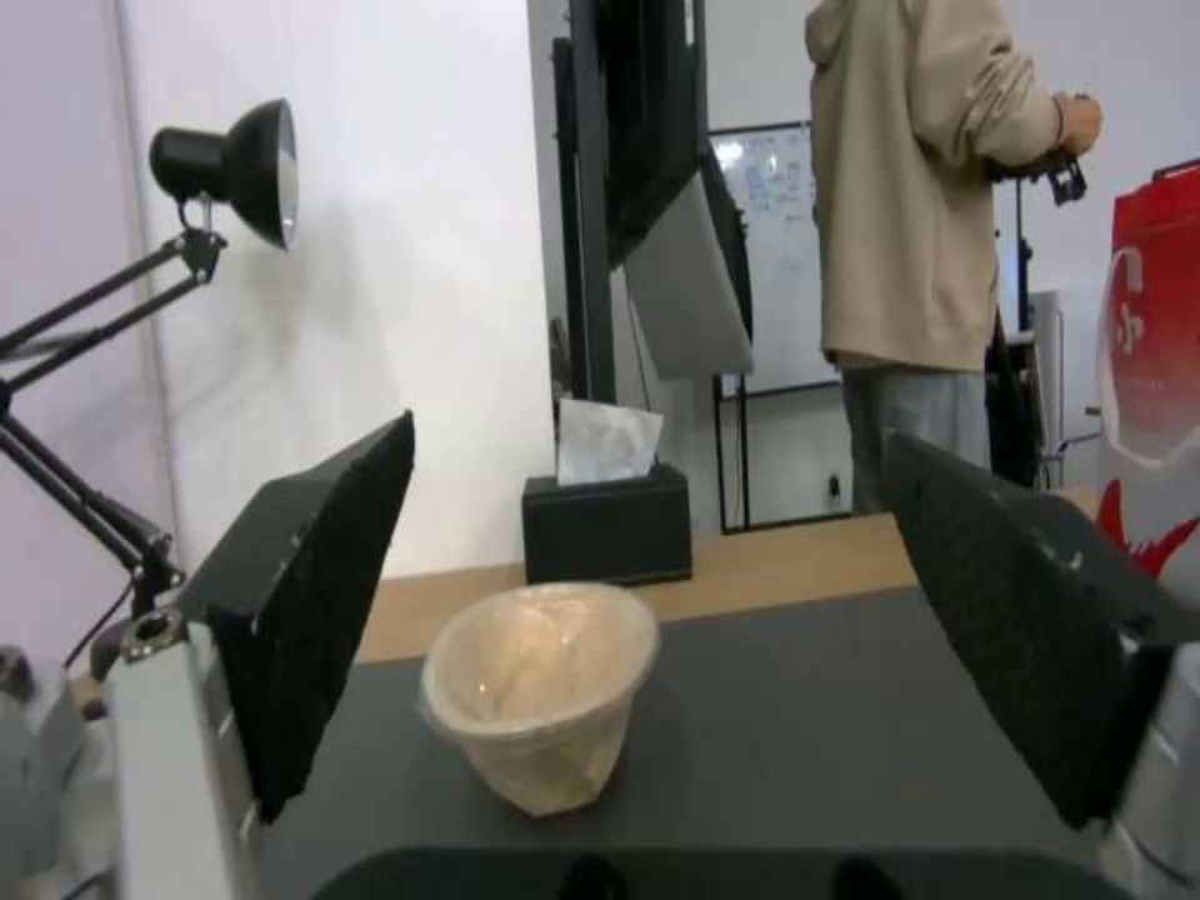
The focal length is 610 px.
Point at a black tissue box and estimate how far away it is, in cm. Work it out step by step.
Position in the image: (619, 533)
Edges: (524, 534), (690, 522)
Size in the image = √((690 − 524)² + (534 − 522)²) = 166 px
Physical size ≈ 19.7 cm
Distance = focal length × physical size / size in the image = 610 × 19.7 / 166 = 72.4 cm
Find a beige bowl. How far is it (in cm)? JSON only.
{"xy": [531, 679], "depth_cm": 45.5}
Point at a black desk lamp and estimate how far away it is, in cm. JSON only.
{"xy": [244, 166], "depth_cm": 63.8}
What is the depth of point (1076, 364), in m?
3.213
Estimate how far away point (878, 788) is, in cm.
36.7
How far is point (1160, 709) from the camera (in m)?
0.071
